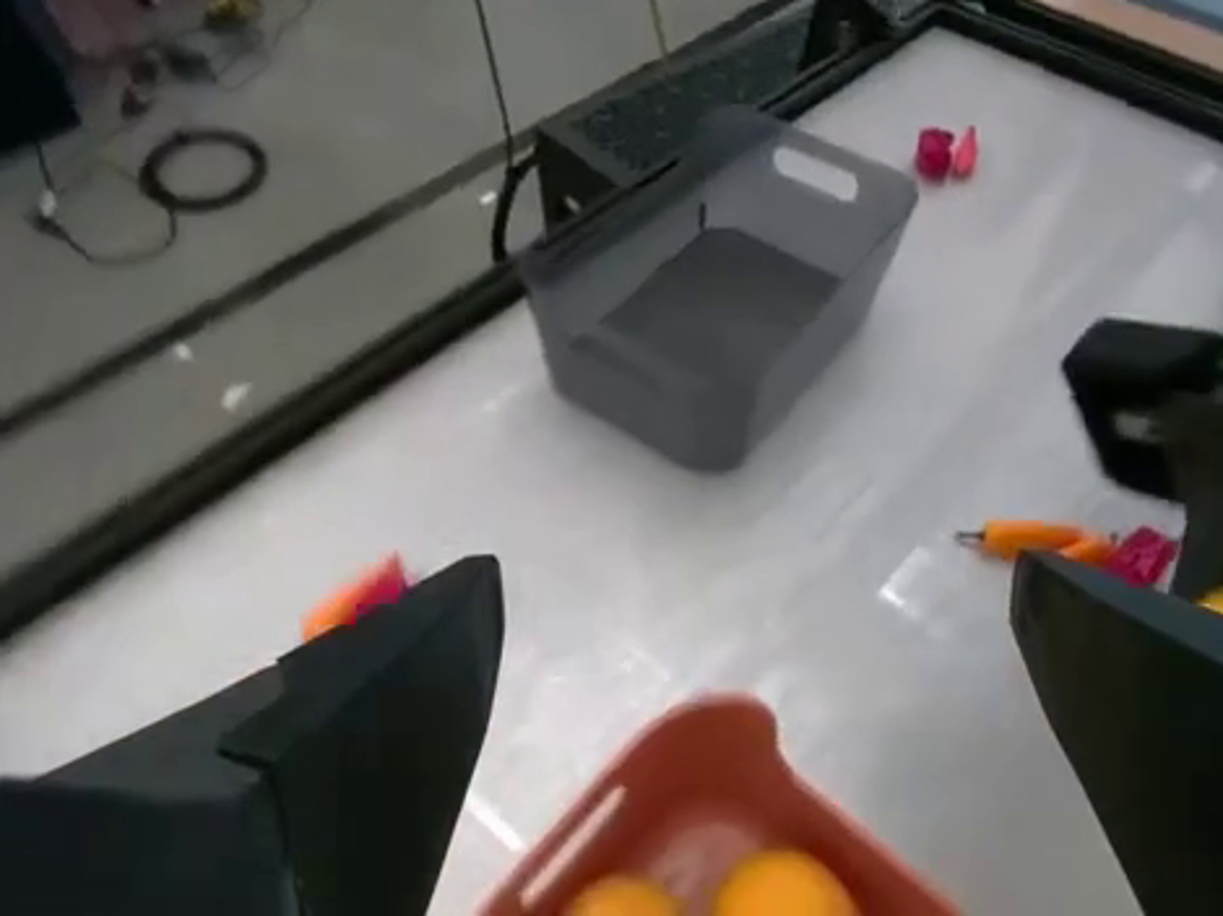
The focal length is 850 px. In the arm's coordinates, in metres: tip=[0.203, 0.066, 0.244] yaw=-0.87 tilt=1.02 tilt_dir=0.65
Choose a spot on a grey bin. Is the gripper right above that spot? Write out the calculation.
Grey bin: pixel (719, 290)
Spot straight below the gripper: below the image
Offset right in the image ≈ 0.036 m
Offset up in the image ≈ 0.347 m
Image right, in the arm's axes = (cos(yaw), sin(yaw)) = (cos(-0.87), sin(-0.87)) = (0.645, -0.764)
Image up, in the arm's axes = (-sin(yaw), cos(yaw)) = (0.764, 0.645)
Move = offset right × image right + offset up × image up = 0.036 × (0.645, -0.764) + 0.347 × (0.764, 0.645) = (0.288, 0.196) m
New position = tip + move = (0.203, 0.066) + (0.288, 0.196) = (0.491, 0.262) m
Distance to move = √(0.288² + 0.196²) = 0.348 m
Lined up (within 0.02 m)? 0.348 ≥ 0.02, so no
